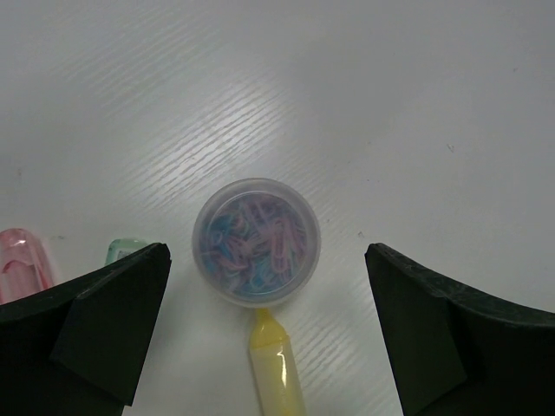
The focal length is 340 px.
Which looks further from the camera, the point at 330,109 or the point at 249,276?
the point at 330,109

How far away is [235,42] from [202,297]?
0.159m

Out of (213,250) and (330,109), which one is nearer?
(213,250)

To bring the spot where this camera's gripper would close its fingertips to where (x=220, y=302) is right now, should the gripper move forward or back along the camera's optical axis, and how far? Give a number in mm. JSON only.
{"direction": "forward", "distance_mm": 47}

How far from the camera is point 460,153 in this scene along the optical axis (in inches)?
9.19

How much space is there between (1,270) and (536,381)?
21.8 cm

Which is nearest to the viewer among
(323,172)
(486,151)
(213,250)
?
(213,250)

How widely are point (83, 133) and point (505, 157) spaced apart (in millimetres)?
277

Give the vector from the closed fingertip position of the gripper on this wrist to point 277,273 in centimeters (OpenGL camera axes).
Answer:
(0.5, -1.4, -1.9)

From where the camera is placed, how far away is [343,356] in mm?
205

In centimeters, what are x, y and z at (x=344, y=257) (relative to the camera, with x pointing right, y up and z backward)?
(4.0, -2.8, -21.2)

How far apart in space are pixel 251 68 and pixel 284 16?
0.144 feet

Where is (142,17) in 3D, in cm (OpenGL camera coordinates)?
(-8.4, 11.9, -20.5)

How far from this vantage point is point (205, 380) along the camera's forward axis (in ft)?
0.625

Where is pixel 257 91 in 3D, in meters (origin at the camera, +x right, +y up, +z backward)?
(-0.014, 0.076, -0.213)

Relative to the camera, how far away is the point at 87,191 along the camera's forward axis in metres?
0.190

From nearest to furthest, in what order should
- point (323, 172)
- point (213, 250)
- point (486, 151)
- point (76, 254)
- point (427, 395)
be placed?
point (427, 395) → point (213, 250) → point (76, 254) → point (323, 172) → point (486, 151)

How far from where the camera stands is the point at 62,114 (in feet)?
0.628

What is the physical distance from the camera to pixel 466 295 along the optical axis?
0.087 meters

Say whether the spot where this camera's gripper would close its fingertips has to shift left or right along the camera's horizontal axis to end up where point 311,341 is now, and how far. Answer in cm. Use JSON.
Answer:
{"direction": "right", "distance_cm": 2.5}

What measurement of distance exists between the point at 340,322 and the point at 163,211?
125mm

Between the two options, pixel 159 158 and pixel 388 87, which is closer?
pixel 159 158

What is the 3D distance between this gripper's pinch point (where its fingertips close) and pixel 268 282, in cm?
2.5

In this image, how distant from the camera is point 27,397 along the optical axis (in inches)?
2.79

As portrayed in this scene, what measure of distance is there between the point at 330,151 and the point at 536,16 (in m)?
0.202

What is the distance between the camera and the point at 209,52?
0.690 feet

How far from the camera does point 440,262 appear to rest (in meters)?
0.223
